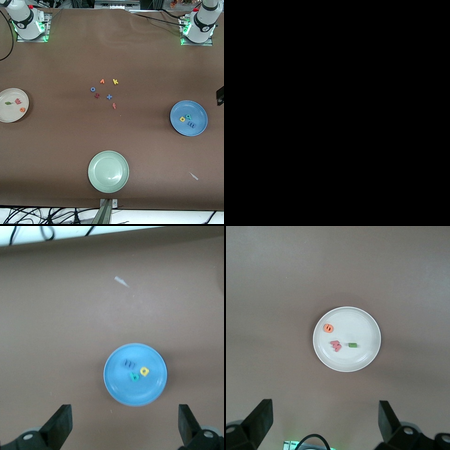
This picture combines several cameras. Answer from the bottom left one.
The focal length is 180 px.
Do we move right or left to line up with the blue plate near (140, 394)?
right

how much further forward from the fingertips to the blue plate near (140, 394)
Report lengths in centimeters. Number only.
40.8

